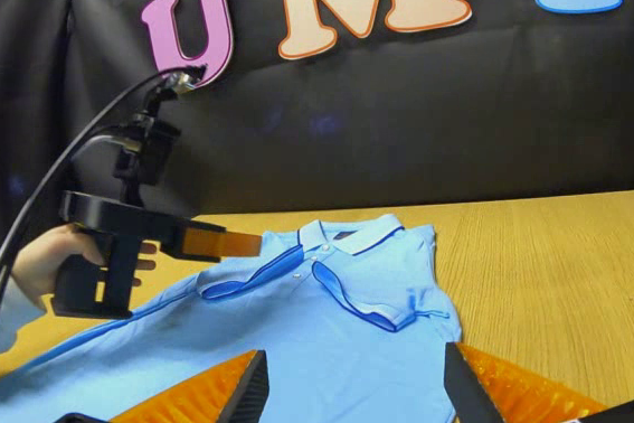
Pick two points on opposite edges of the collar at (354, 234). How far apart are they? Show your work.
Physical span ≈ 14.6 cm
Edges: (299, 239), (395, 232)
Span in pixels = √((395 - 299)² + (239 - 232)²) = 96 px
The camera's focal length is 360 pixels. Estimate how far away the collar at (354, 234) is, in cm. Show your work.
Distance from the camera = focal length · physical span / span in pixels = 360 · 14.6 / 96 = 54.8 cm
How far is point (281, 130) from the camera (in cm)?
68.7
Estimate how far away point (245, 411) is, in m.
0.102
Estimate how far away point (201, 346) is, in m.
0.301
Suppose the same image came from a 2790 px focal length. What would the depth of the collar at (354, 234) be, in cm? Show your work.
Distance from the camera = focal length · physical span / span in pixels = 2790 · 14.6 / 96 = 424.3 cm
